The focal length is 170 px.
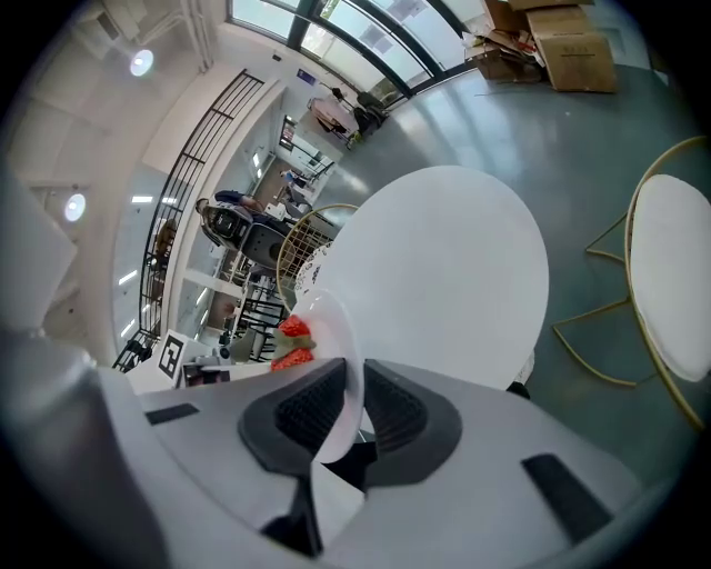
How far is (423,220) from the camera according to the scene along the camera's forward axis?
0.25 meters

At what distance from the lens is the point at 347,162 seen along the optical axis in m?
3.26

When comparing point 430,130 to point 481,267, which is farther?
point 430,130

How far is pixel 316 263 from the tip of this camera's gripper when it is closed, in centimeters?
68.7

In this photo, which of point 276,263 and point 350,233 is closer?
point 350,233

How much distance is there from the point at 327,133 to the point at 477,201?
473.5 cm

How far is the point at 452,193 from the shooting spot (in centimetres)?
22.1

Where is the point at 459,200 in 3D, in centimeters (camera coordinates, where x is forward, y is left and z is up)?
(20.9, -15.3, 11.6)

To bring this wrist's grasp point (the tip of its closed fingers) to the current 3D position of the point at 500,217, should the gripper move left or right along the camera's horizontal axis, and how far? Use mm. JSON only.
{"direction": "right", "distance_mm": 182}

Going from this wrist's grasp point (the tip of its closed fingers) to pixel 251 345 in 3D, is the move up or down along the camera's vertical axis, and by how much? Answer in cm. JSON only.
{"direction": "down", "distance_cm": 66.0}

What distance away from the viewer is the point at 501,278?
0.14 m

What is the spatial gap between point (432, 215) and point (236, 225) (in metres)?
1.35

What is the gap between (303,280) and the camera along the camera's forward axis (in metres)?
0.75

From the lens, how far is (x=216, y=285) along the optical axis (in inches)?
134.51

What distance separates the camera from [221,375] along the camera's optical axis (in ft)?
0.48

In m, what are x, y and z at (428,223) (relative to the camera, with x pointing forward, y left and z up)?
(0.244, -0.115, 0.088)

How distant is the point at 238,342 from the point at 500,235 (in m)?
2.10

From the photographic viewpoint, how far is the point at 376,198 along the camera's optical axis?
1.233ft

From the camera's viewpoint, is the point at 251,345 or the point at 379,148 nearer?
the point at 251,345

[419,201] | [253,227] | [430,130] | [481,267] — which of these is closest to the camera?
[481,267]

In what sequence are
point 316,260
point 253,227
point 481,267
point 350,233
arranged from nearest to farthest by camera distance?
point 481,267
point 350,233
point 316,260
point 253,227

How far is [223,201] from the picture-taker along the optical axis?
102.7 centimetres

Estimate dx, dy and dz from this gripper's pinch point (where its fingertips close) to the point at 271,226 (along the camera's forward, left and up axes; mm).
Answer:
(1085, 642, 471)

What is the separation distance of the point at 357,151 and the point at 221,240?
128.72 inches

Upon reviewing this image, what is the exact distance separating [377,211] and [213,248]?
434.9cm

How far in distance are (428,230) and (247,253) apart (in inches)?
52.14

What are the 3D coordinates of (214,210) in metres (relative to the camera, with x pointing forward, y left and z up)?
(0.995, 1.061, 0.525)
